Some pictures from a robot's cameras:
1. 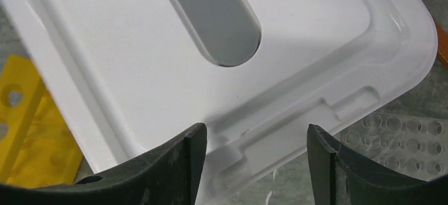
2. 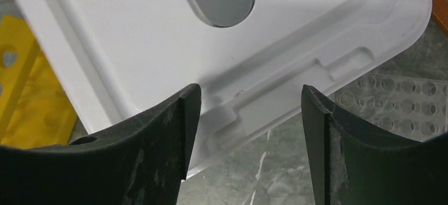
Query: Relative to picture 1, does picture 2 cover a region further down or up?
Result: Down
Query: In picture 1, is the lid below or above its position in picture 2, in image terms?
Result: Below
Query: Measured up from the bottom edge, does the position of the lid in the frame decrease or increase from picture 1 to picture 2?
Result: Increase
